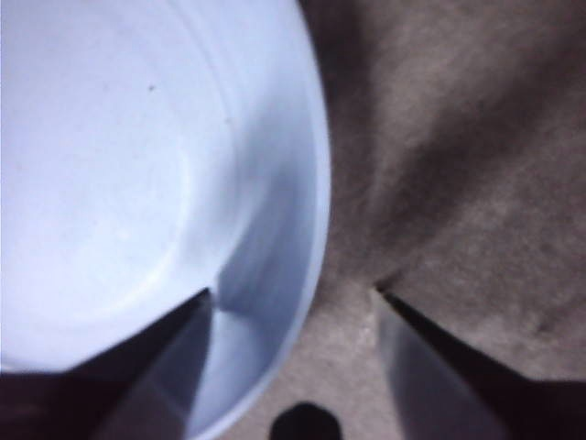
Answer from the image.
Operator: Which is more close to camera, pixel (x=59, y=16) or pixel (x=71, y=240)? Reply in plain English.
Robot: In this photo, of pixel (x=59, y=16) and pixel (x=71, y=240), the one closer to the camera is pixel (x=59, y=16).
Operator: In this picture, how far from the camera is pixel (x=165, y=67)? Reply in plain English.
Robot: In this image, the depth of pixel (x=165, y=67) is roughly 4 inches.
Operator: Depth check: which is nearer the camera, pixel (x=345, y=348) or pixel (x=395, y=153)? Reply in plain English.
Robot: Of pixel (x=395, y=153) and pixel (x=345, y=348), the one nearer the lens is pixel (x=395, y=153).
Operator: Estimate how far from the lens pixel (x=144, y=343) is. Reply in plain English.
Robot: Pixel (x=144, y=343) is at a depth of 4 inches.
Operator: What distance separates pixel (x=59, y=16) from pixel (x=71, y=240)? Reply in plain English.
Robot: The straight-line distance between pixel (x=59, y=16) and pixel (x=71, y=240) is 3 inches.
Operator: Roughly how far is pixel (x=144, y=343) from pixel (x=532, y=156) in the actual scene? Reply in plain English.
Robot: A straight line from pixel (x=144, y=343) to pixel (x=532, y=156) would be 4 inches long.
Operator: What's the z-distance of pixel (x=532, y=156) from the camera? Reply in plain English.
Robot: Along the camera's viewing axis, pixel (x=532, y=156) is 5 inches out.
